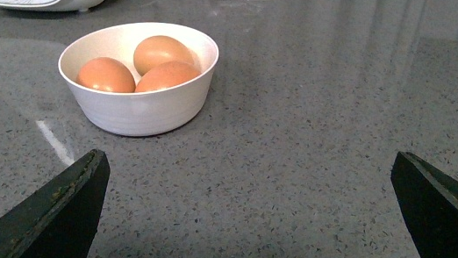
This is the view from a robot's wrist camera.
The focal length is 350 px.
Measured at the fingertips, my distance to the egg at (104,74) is 17 centimeters.
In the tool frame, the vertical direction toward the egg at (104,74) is down.
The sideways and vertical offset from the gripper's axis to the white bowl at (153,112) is 5 centimeters to the left and 6 centimeters down.
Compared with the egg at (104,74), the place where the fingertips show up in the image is lower.
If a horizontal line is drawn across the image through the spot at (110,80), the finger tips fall below it.
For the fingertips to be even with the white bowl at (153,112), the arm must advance 12 centimeters.
